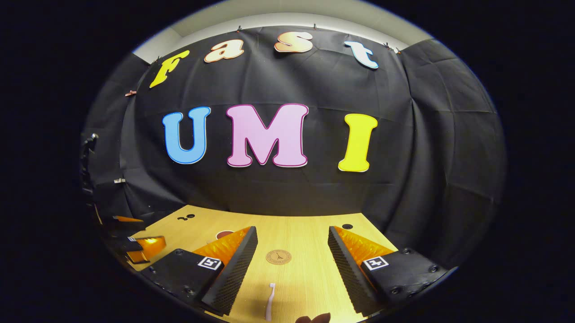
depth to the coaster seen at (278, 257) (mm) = 398
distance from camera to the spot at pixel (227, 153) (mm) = 614
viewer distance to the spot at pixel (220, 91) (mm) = 545
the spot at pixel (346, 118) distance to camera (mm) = 590
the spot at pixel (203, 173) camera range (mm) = 635
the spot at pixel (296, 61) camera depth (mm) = 532
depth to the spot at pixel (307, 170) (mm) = 643
